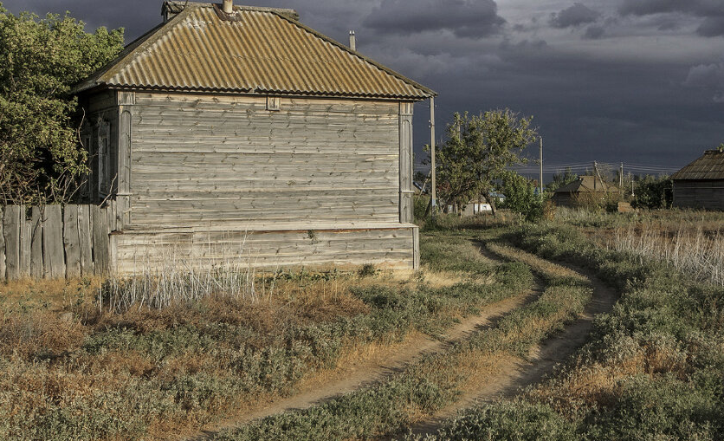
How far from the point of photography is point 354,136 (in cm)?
1756

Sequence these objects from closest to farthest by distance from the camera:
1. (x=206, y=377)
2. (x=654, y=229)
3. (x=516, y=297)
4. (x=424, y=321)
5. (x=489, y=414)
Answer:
(x=489, y=414) < (x=206, y=377) < (x=424, y=321) < (x=516, y=297) < (x=654, y=229)

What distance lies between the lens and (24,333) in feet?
31.8

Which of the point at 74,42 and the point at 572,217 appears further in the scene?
the point at 572,217

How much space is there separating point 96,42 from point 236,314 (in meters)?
12.5

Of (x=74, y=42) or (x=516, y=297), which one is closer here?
(x=516, y=297)

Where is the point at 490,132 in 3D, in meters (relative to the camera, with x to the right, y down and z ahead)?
(7.31, -4.97, 42.34)

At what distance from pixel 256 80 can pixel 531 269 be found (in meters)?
8.53

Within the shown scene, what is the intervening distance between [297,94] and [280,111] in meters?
0.54

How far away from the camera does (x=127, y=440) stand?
717 centimetres

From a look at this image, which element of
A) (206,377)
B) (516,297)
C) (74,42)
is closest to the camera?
(206,377)

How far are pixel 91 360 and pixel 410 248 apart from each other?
10084 mm

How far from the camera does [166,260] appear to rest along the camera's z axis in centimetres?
1395

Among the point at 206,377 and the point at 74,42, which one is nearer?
the point at 206,377

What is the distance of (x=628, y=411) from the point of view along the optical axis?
7138 mm

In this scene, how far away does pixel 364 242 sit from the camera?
1764cm

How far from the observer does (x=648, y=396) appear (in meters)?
7.25

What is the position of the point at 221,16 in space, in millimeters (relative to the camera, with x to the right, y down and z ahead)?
(-3429, -4992, 18886)

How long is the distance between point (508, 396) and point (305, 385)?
2.43m

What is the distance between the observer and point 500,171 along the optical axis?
42.2 metres

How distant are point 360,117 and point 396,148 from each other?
3.67 feet

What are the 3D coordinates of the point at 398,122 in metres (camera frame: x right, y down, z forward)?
(0.88, -2.32, 17.90)

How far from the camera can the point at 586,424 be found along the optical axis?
23.4ft
